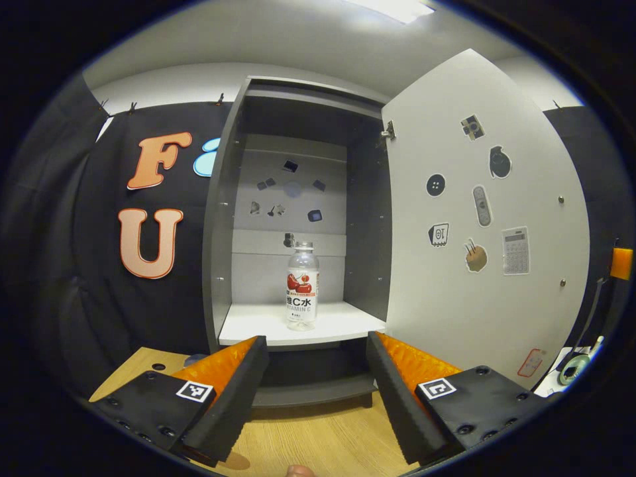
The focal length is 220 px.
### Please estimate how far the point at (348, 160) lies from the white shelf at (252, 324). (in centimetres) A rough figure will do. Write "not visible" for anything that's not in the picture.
67 cm

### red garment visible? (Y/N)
N

